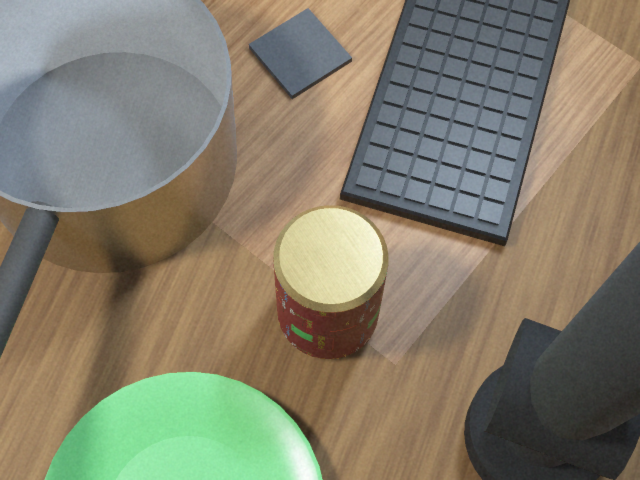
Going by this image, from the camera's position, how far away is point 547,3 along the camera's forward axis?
860mm

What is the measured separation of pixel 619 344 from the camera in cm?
42.2

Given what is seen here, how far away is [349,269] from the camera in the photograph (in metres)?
0.666

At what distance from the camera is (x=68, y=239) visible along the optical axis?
2.363 feet

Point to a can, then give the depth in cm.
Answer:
[329, 280], 66.3 cm

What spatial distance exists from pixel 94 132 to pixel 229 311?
0.601ft

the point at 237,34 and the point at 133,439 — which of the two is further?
the point at 237,34

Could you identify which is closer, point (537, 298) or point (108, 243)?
point (108, 243)

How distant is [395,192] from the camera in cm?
79.1

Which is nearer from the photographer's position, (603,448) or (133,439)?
(603,448)

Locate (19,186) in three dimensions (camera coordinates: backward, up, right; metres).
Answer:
(-0.804, 0.041, -0.230)

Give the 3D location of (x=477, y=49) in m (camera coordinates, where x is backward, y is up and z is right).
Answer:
(-0.841, 0.153, 0.126)

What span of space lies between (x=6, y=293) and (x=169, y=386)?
142 millimetres

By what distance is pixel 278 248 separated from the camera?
672mm

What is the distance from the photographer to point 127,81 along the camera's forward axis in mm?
841

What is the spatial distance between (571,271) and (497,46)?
0.195m

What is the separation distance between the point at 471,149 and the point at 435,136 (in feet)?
0.097

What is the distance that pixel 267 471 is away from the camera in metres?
0.717
